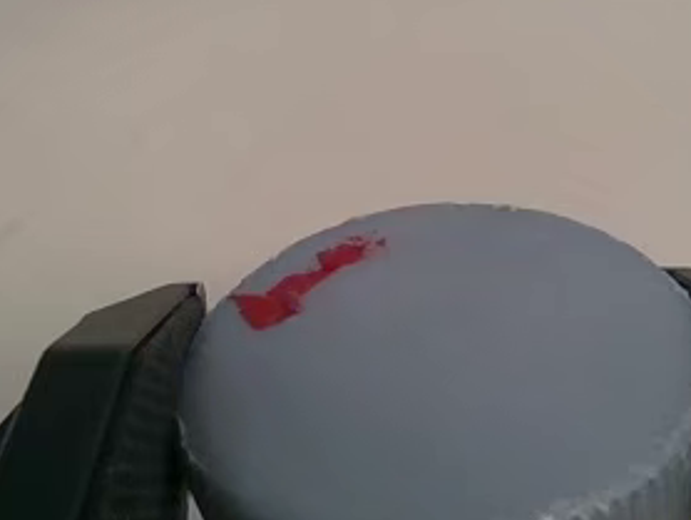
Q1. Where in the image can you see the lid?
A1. (448, 409)

